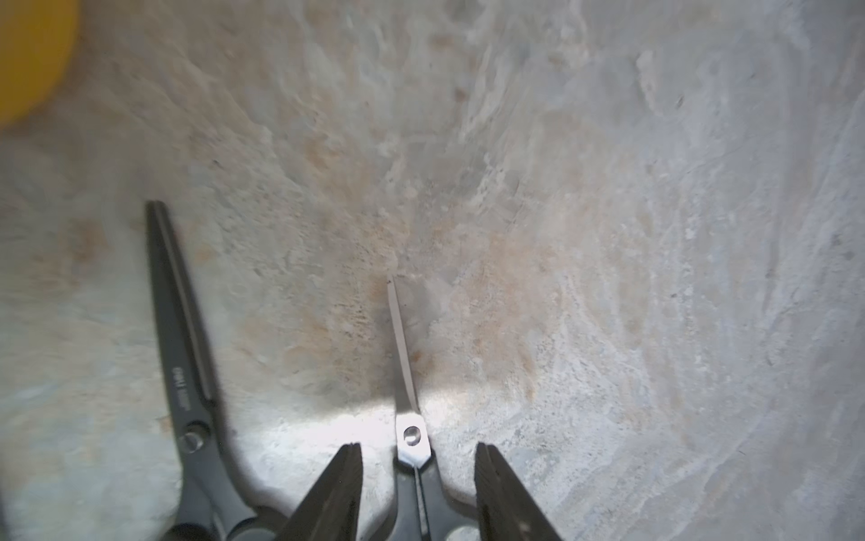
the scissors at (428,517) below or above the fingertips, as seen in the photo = below
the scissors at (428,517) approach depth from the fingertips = 0.7 centimetres
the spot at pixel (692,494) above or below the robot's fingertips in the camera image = below
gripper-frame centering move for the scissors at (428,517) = right by 0.1 centimetres; down by 5.1 centimetres
